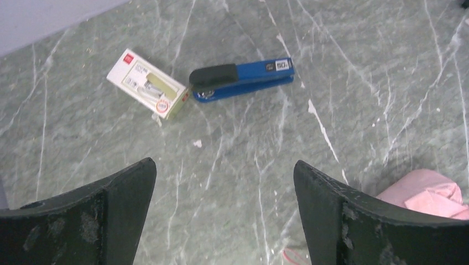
Question: In gripper-forward terms, how far away is the blue stapler @ (223, 81) from the tips (cm)? No need to be exact. Digits only.
Answer: 17

Question: How far should you strafe to line up with the blue stapler @ (223, 81) (cm)? No need to be exact. Digits only. Count right as positive.
Answer: -1

